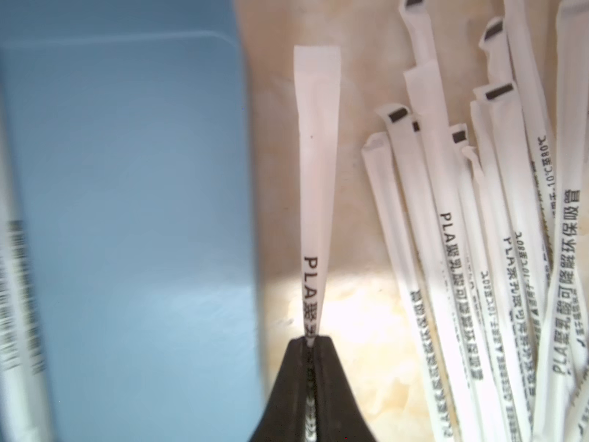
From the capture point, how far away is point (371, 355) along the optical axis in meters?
0.146

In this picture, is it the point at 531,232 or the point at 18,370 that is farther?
the point at 18,370

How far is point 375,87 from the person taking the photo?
125mm

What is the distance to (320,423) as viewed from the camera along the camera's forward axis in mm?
63

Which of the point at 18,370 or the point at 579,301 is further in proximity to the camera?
the point at 18,370

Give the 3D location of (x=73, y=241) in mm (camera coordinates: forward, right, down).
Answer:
(145, -125, 11)

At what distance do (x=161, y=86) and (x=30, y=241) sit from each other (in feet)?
0.365

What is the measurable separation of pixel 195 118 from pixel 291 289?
0.101 m

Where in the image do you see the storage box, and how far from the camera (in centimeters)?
(123,191), 14.0 centimeters

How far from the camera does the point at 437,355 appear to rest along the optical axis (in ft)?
0.464

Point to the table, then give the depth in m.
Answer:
[353,305], 0.143 m

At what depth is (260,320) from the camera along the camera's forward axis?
0.480ft

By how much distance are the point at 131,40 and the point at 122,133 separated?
1.69 inches

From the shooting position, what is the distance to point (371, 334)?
14.4 centimetres

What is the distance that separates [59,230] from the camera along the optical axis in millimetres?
145

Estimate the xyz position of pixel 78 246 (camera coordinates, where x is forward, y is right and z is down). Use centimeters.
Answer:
(14.6, -12.2, 1.3)

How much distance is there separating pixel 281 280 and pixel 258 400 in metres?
0.073

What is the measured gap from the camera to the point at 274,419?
0.062 m

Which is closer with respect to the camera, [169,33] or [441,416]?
[169,33]

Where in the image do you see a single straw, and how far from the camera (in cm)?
(316, 183), 8.6 cm
